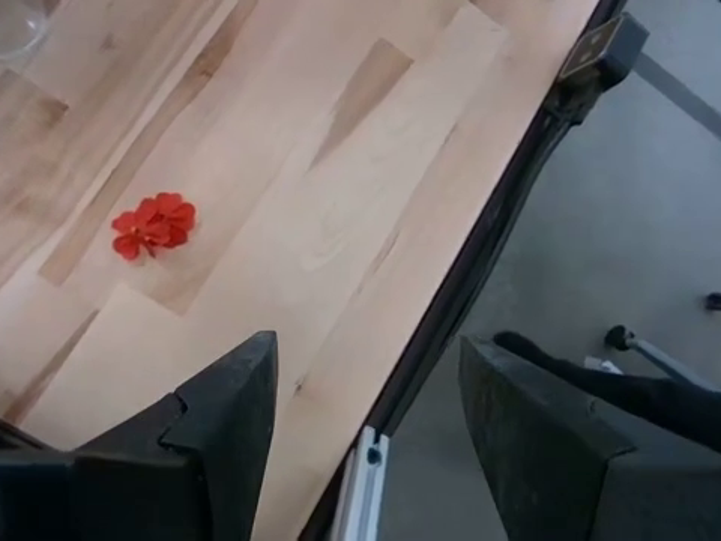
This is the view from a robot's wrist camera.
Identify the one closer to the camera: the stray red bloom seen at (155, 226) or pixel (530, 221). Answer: The stray red bloom seen at (155, 226).
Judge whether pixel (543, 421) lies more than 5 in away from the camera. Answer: No.
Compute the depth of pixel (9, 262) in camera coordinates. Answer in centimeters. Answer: Approx. 28.1 cm.
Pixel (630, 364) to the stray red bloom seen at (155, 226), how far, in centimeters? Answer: Approx. 140.9 cm.
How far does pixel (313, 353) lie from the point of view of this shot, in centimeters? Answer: Approx. 32.8 cm.
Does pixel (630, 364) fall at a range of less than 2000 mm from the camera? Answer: Yes.
